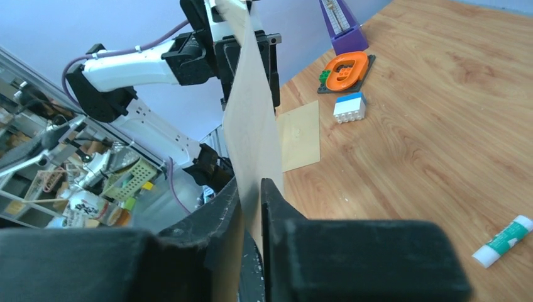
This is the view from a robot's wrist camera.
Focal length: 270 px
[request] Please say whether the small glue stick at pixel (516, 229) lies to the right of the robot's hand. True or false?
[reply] true
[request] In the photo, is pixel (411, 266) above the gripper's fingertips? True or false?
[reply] False.
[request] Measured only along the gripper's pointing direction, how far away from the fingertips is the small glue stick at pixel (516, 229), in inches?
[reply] Something like 2.3 inches.
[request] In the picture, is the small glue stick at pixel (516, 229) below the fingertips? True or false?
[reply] True.
